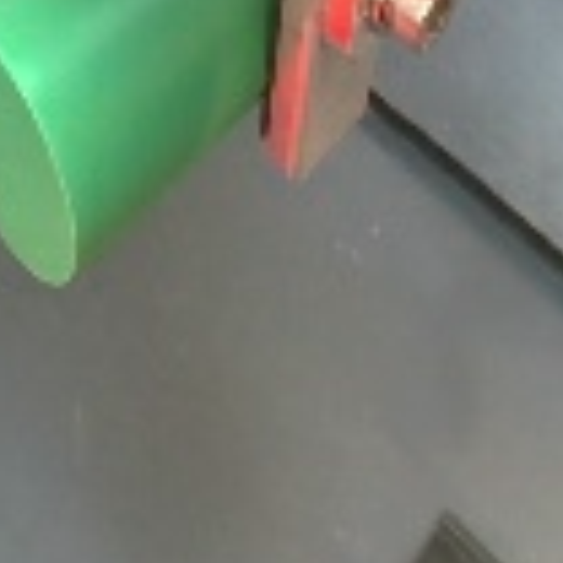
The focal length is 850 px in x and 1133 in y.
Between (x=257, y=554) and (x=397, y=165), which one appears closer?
(x=257, y=554)

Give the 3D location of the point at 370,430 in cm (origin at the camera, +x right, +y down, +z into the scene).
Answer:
(3.3, 4.2, 33.2)

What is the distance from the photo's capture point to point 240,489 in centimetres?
31.4

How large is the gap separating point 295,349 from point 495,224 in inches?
4.09

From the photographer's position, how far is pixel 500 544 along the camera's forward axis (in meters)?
0.323

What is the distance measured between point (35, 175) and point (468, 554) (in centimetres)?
20.3

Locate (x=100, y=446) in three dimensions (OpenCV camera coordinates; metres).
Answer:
(-0.067, 0.046, 0.310)

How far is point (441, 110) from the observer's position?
1.248 ft

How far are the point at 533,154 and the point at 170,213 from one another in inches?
6.04

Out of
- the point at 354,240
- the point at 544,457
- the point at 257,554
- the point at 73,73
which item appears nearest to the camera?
the point at 73,73

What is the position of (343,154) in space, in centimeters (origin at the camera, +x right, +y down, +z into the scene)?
(2.7, -4.3, 38.3)

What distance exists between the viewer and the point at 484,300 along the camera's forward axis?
36.4 cm

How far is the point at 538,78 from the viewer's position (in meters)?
0.366

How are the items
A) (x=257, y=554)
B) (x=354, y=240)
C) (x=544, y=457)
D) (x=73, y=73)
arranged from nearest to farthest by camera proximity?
(x=73, y=73) < (x=257, y=554) < (x=544, y=457) < (x=354, y=240)

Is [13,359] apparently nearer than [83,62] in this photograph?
No

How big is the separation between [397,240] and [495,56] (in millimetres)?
72

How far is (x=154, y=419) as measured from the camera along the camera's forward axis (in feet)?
1.045

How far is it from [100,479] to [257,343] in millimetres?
74

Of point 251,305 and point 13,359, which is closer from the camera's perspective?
point 13,359

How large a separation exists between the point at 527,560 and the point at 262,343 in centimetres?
11.2

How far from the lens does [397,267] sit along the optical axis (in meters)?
0.364

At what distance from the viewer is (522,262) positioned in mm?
376

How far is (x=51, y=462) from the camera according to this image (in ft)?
1.001
